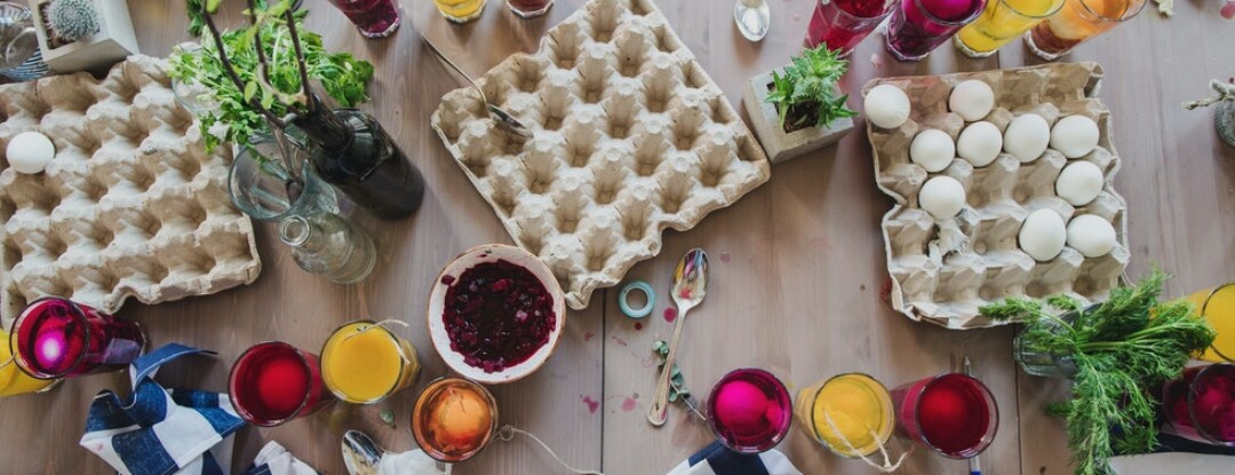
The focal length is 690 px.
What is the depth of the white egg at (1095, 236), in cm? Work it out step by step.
Endpoints: (1066, 235), (1117, 235)
Actual size ~ 7.3 cm
Size in the image = 1117 - 1066 = 51 px
Depth = focal length * actual size / size in the image = 690 * 7.3 / 51 = 98.8 cm
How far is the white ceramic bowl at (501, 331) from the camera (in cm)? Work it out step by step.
Endpoints: (496, 243), (496, 384)
Actual size ~ 19.4 cm
Size in the image = 384 - 243 = 141 px
Depth = focal length * actual size / size in the image = 690 * 19.4 / 141 = 94.9 cm
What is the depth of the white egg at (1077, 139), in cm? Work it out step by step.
Endpoints: (1050, 137), (1099, 137)
Actual size ~ 7.3 cm
Size in the image = 1099 - 1050 = 49 px
Depth = focal length * actual size / size in the image = 690 * 7.3 / 49 = 102.8 cm
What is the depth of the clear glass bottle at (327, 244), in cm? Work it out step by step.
Endpoints: (278, 223), (376, 262)
Actual size ~ 15.2 cm
Size in the image = sqrt((376 - 278)**2 + (262 - 223)**2) = 105 px
Depth = focal length * actual size / size in the image = 690 * 15.2 / 105 = 99.9 cm
